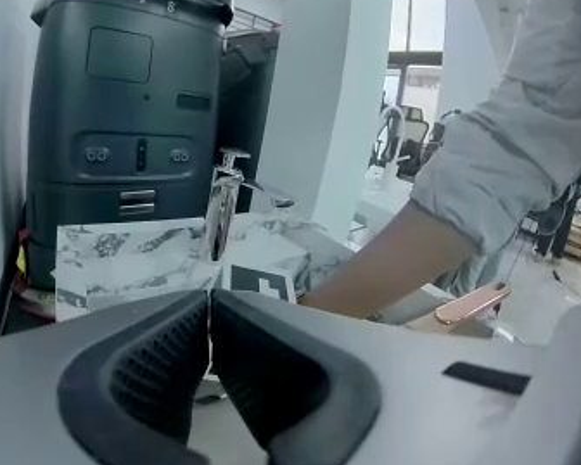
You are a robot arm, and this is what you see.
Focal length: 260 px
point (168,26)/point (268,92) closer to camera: point (168,26)
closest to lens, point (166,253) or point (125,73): point (166,253)
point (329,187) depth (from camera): 690mm
